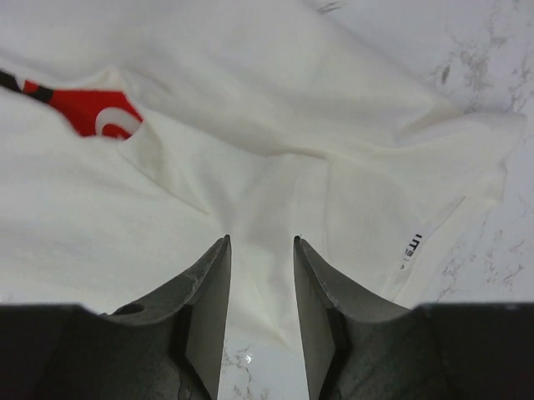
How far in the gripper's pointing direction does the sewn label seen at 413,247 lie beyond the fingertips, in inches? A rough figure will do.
3
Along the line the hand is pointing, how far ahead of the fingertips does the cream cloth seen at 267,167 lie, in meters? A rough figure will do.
0.09
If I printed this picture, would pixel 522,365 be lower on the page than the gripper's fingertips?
yes
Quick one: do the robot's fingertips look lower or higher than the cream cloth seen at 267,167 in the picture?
lower
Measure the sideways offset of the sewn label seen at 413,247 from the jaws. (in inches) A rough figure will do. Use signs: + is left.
-5
